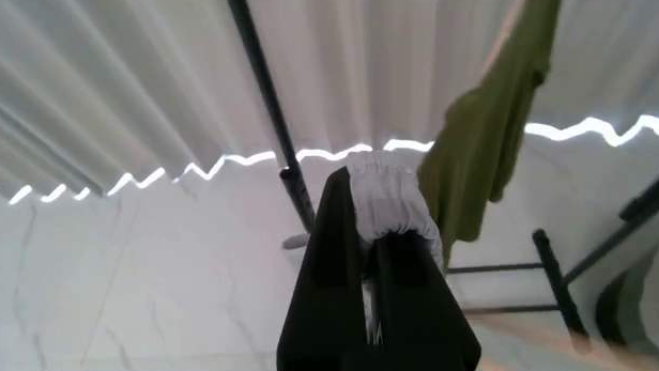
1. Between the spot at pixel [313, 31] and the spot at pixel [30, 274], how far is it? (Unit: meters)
1.61 m
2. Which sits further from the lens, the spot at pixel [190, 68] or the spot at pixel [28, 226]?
The spot at pixel [28, 226]
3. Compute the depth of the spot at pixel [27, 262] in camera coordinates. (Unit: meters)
1.54 m
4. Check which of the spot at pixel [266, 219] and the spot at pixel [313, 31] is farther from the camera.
The spot at pixel [266, 219]
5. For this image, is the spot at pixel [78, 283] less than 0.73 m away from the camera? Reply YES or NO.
NO
